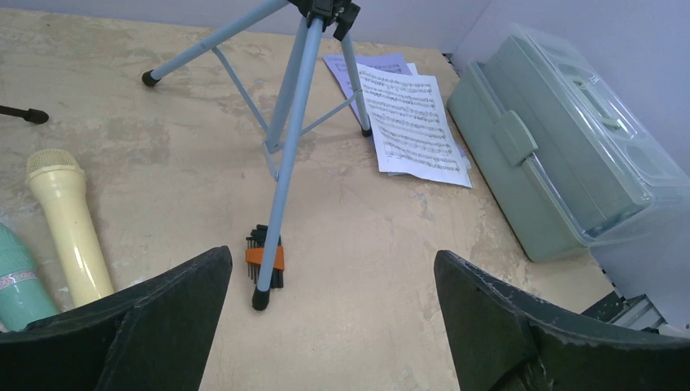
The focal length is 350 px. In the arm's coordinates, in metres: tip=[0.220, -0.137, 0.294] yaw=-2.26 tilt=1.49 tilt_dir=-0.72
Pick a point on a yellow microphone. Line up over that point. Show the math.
Yellow microphone: at (56, 177)
Spot straight below the gripper: (239, 375)
Gap right in the image ≈ -0.220 m
Gap up in the image ≈ 0.160 m
Image right, in the arm's axes = (cos(yaw), sin(yaw)) = (cos(-2.26), sin(-2.26)) = (-0.636, -0.772)
Image up, in the arm's axes = (-sin(yaw), cos(yaw)) = (0.772, -0.636)
Move = gap right × image right + gap up × image up = -0.220 × (-0.636, -0.772) + 0.160 × (0.772, -0.636) = (0.263, 0.068) m
Goal = tip + move = (0.220, -0.137) + (0.263, 0.068) = (0.483, -0.069) m
Length of the move = √(0.263² + 0.068²) = 0.272 m
Already lined up (within 0.02 m)? 0.272 ≥ 0.02, so no
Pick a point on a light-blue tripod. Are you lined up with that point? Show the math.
Light-blue tripod: at (312, 24)
Spot straight below the gripper: (239, 375)
Gap right in the image ≈ -0.015 m, ignoring height (the point only appears right of the landing spot because of the viewpoint)
Gap up in the image ≈ 0.246 m
Image right, in the arm's axes = (cos(yaw), sin(yaw)) = (cos(-2.26), sin(-2.26)) = (-0.636, -0.772)
Image up, in the arm's axes = (-sin(yaw), cos(yaw)) = (0.772, -0.636)
Move = gap right × image right + gap up × image up = -0.015 × (-0.636, -0.772) + 0.246 × (0.772, -0.636) = (0.199, -0.145) m
Goal = tip + move = (0.220, -0.137) + (0.199, -0.145) = (0.419, -0.282) m
Length of the move = √(0.199² + (-0.145)²) = 0.246 m
Lined up (within 0.02 m)? 0.246 ≥ 0.02, so no
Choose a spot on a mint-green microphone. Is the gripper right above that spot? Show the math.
Mint-green microphone: at (27, 305)
Spot straight below the gripper: (239, 375)
Gap right in the image ≈ -0.190 m
Gap up in the image ≈ 0.035 m
Image right, in the arm's axes = (cos(yaw), sin(yaw)) = (cos(-2.26), sin(-2.26)) = (-0.636, -0.772)
Image up, in the arm's axes = (-sin(yaw), cos(yaw)) = (0.772, -0.636)
Move = gap right × image right + gap up × image up = -0.190 × (-0.636, -0.772) + 0.035 × (0.772, -0.636) = (0.148, 0.124) m
Goal = tip + move = (0.220, -0.137) + (0.148, 0.124) = (0.368, -0.013) m
Length of the move = √(0.148² + 0.124²) = 0.193 m
Lined up (within 0.02 m)? 0.193 ≥ 0.02, so no
